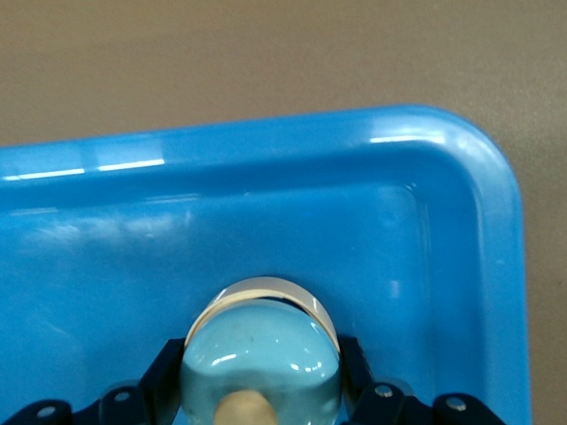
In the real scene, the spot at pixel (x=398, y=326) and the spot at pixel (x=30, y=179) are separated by 15 cm, point to point.
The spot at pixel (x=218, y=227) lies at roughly 16 cm from the camera.
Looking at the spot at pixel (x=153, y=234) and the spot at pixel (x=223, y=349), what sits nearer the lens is the spot at pixel (x=223, y=349).
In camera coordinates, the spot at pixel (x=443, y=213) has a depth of 13 cm.
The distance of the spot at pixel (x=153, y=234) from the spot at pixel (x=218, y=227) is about 3 cm.
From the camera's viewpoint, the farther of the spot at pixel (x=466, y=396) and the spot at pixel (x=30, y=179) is the spot at pixel (x=30, y=179).
